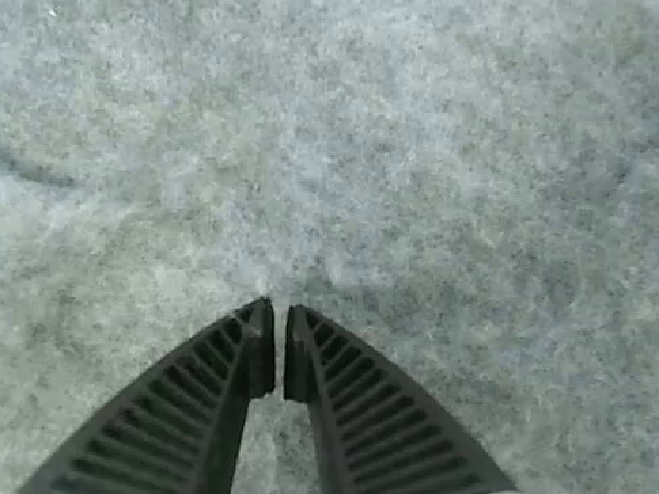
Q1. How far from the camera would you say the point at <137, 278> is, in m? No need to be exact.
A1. 0.14 m

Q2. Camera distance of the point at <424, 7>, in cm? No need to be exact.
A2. 15 cm

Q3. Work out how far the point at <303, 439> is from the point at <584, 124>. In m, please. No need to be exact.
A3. 0.10 m

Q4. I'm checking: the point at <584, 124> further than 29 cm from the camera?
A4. No

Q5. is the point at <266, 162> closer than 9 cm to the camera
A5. No

